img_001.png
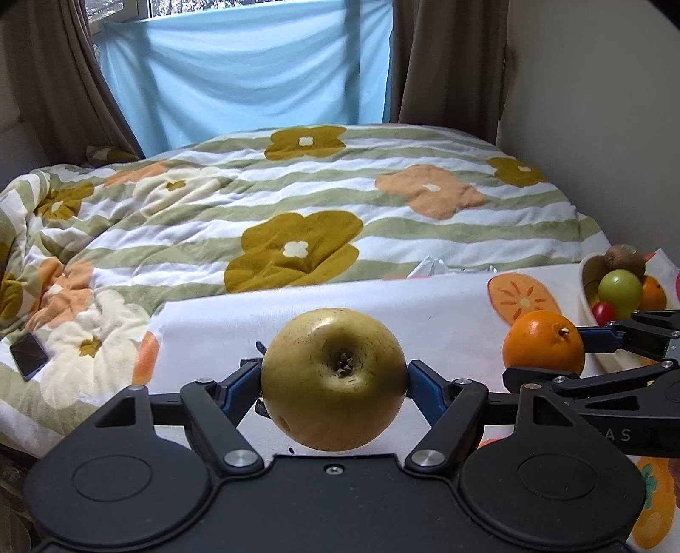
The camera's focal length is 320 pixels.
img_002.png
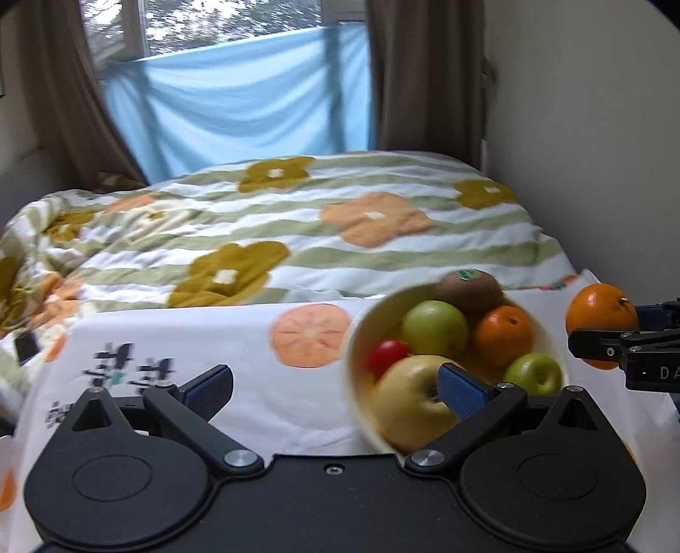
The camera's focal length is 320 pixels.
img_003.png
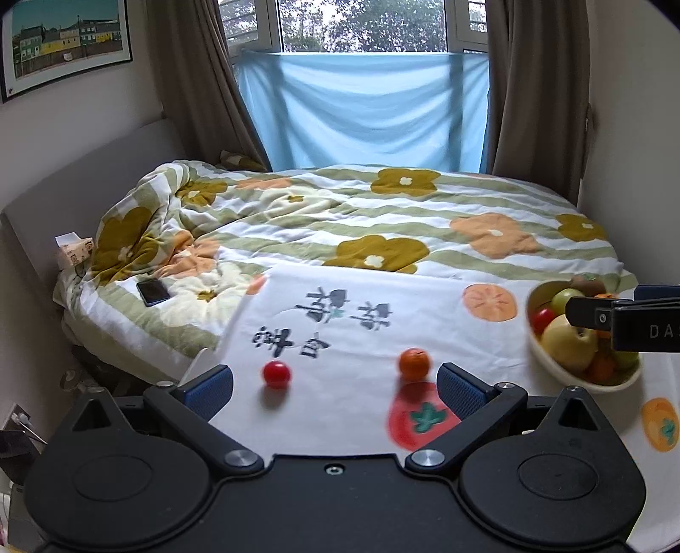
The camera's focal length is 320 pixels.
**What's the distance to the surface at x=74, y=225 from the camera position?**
85.2 cm

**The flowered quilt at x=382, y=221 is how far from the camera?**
97.9 cm

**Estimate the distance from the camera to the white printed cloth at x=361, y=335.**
38.8 cm

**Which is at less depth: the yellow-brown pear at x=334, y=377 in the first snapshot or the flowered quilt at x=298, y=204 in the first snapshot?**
The yellow-brown pear

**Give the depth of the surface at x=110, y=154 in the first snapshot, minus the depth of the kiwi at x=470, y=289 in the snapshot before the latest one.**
80.5 cm

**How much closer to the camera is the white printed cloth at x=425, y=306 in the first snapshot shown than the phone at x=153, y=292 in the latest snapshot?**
53.9 cm

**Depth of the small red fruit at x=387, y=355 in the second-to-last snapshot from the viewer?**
25.2 cm

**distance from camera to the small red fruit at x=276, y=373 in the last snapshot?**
32.6 cm

